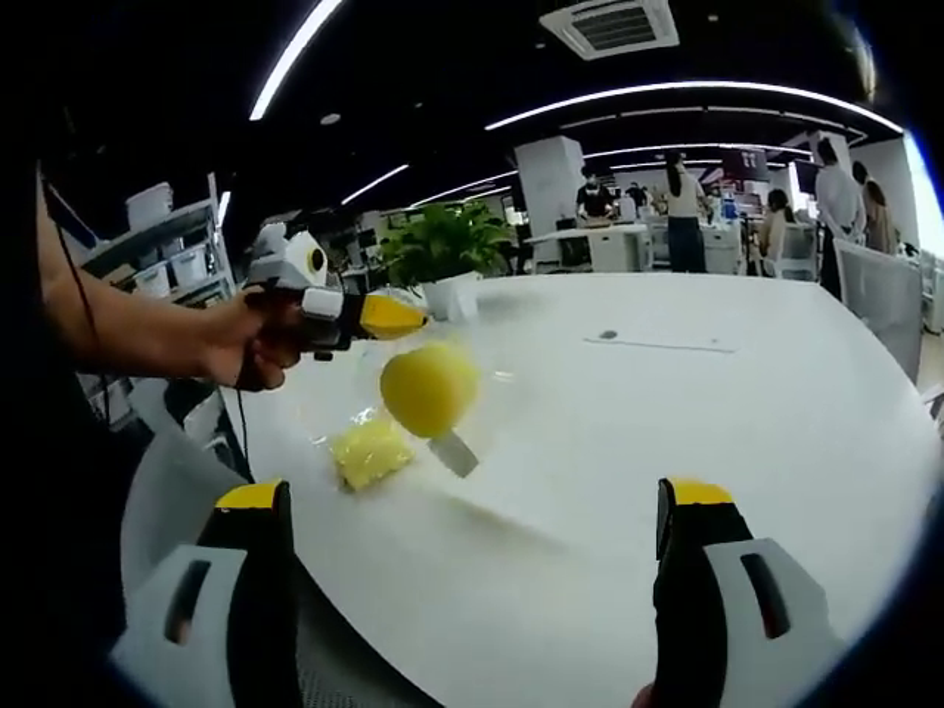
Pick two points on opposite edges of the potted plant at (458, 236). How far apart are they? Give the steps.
True span ≈ 30.2 cm
Endpoints: (408, 286), (487, 208)
Apparent span = √((487 − 408)² + (286 − 208)²) = 111 px
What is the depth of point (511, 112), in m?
3.160
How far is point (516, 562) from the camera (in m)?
0.203
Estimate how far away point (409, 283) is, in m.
0.832
